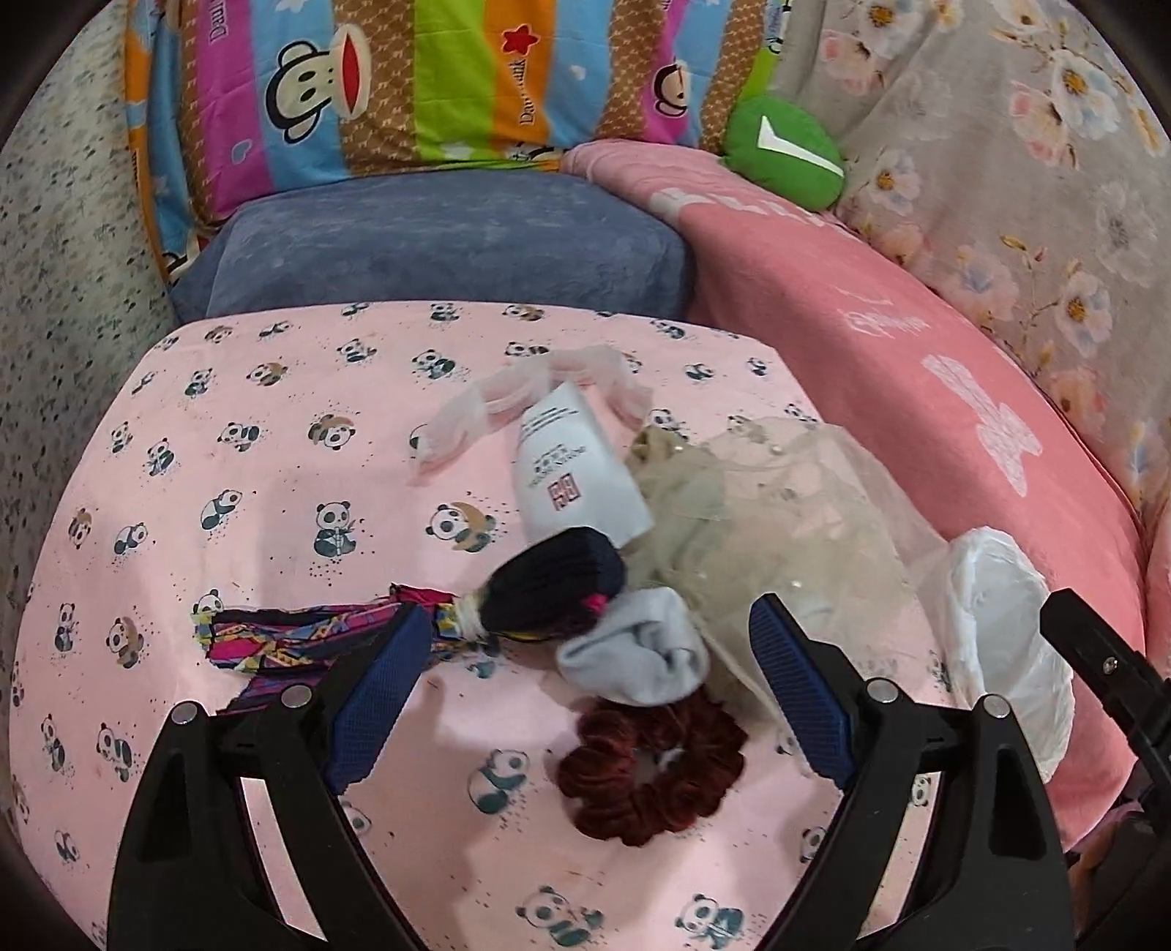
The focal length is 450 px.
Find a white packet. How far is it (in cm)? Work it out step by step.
Pixel: (571, 480)
Edge pixels: (519, 509), (613, 452)
Apparent size = √((613 − 519)² + (509 − 452)²) = 110 px
True size ≈ 6.0 cm
Depth = focal length × true size / apparent size = 450 × 6.0 / 110 = 24.5 cm
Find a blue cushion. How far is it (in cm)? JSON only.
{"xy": [473, 232], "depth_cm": 52.1}
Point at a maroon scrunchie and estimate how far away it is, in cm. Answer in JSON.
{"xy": [628, 810], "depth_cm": 14.3}
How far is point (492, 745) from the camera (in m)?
0.170
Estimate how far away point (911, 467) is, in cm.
41.5
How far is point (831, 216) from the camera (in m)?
0.960
